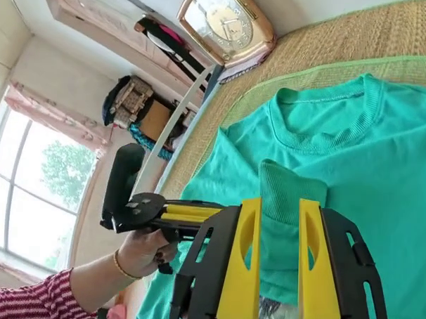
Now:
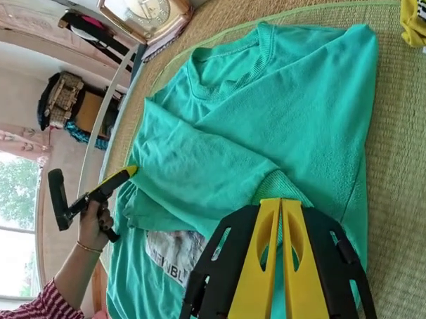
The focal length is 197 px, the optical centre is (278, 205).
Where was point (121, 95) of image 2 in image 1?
[192, 113]
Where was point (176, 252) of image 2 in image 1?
hidden
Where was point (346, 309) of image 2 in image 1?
on the gripper
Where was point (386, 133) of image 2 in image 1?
out of view
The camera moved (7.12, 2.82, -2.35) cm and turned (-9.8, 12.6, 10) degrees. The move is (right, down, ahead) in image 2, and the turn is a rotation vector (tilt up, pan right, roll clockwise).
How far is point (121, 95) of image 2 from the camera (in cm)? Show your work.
Same point in image 1: (192, 113)
Lens distortion: too large to triangulate
Estimated depth ≈ 135.8 cm
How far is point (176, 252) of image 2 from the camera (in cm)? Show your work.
Same point in image 1: hidden, so can't triangulate
Estimated depth ≈ 28.9 cm
